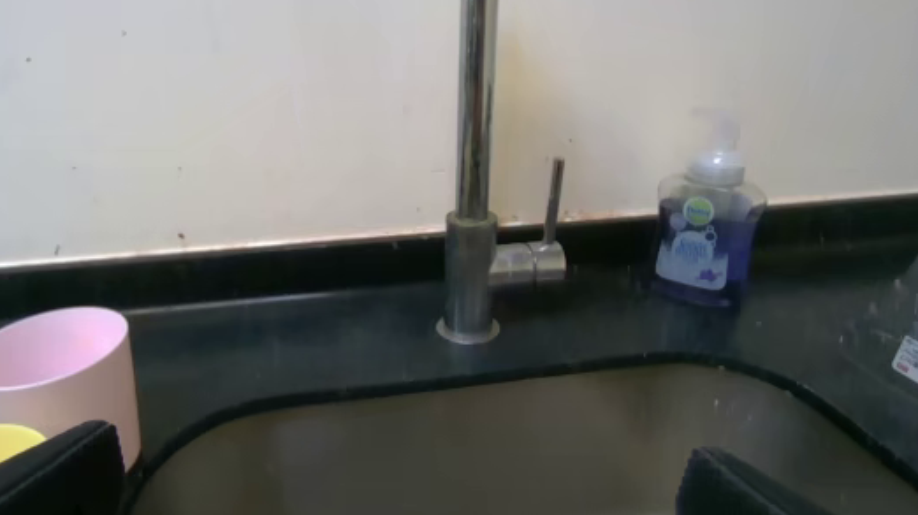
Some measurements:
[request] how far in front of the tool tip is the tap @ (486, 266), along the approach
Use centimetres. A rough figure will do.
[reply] 29cm
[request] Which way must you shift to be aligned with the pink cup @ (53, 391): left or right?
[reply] left
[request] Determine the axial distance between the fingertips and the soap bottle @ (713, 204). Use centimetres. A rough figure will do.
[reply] 36cm
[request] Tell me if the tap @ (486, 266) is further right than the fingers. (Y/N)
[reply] Y
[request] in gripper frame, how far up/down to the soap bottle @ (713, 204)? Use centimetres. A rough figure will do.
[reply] 10cm down
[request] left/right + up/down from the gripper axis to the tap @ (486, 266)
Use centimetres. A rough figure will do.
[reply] 6cm right and 12cm down
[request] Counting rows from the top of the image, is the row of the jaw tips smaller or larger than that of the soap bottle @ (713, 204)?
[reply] larger
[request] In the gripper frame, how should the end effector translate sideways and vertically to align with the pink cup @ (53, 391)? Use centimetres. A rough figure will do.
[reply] 17cm left and 10cm down
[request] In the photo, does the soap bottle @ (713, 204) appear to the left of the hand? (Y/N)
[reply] N
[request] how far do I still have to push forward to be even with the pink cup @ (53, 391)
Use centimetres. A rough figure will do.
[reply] 14cm
